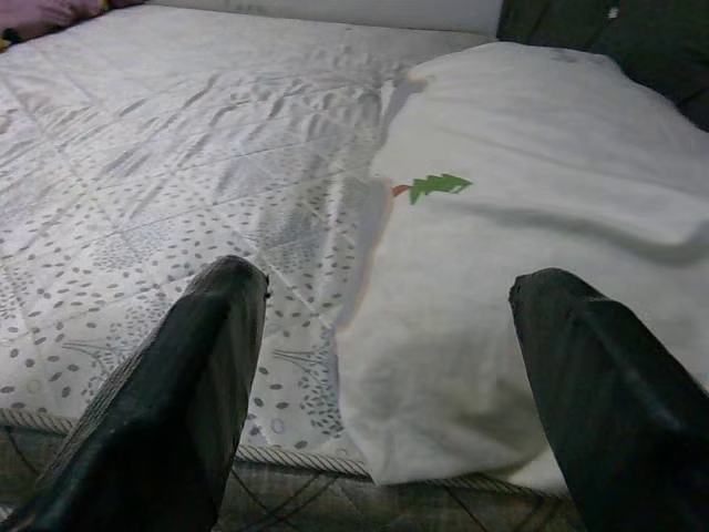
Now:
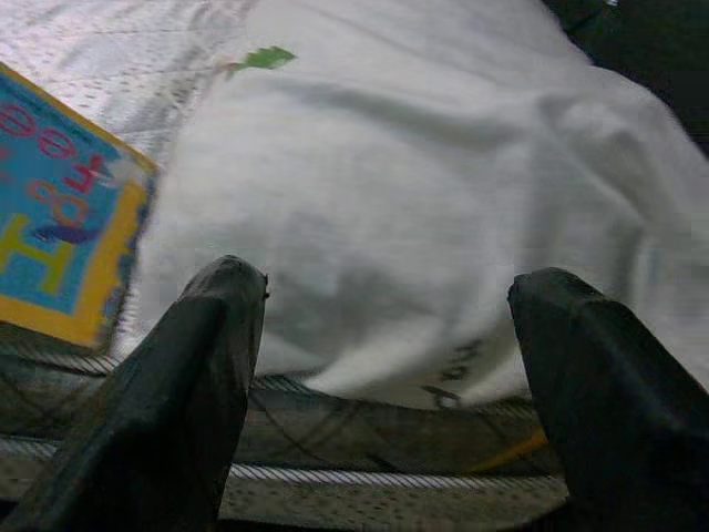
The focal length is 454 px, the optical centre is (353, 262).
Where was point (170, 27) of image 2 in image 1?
[292, 141]
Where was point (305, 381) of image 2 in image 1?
[510, 479]
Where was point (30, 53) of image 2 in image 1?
[194, 182]
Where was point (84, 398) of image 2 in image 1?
[304, 496]
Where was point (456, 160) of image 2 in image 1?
[659, 271]
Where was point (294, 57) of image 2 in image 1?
[469, 183]
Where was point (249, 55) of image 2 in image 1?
[419, 181]
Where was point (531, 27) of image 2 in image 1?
[674, 131]
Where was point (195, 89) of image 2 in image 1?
[327, 196]
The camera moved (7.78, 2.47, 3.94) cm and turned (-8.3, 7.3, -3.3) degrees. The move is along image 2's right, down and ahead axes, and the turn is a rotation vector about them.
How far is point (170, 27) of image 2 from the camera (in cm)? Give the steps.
Match in image 1: (292, 141)
Lens distortion: small
Without the rotation = (292, 141) rotated by (8.3, -7.3, 3.3) degrees = (237, 58)
Parallax in x = 237 - 170 = 67 px
Pixels from centre = 237 - 353 = -116 px
Depth = (focal length × move right - pixels from centre × move ahead) / parallax = (454 × 7.78 - (-116) × 3.94) / 67 = (3532.12 - (-457.04)) / 67 = 3989.16 / 67 = 59.5 cm
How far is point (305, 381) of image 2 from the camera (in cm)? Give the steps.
Match in image 1: (510, 479)
Lens distortion: small
Without the rotation = (510, 479) rotated by (8.3, -7.3, 3.3) degrees = (431, 404)
Parallax in x = 431 - 305 = 126 px
Pixels from centre = 431 - 353 = 78 px
Depth = (focal length × move right - pixels from centre × move ahead) / parallax = (454 × 7.78 - 78 × 3.94) / 126 = (3532.12 - 307.32) / 126 = 3224.8 / 126 = 25.6 cm
